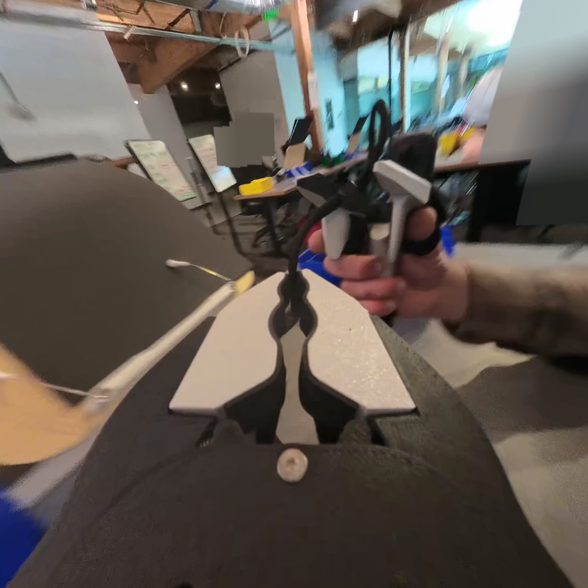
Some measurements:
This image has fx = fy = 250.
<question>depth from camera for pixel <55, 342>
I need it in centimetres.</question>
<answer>24.5 cm</answer>
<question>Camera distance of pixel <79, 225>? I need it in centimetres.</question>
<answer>32.7 cm</answer>
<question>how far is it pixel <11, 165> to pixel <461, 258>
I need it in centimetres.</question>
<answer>186.2 cm</answer>
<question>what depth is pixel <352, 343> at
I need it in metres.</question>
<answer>0.082 m</answer>
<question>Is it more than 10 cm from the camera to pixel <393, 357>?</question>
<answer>No</answer>
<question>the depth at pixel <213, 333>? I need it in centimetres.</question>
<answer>8.6 cm</answer>
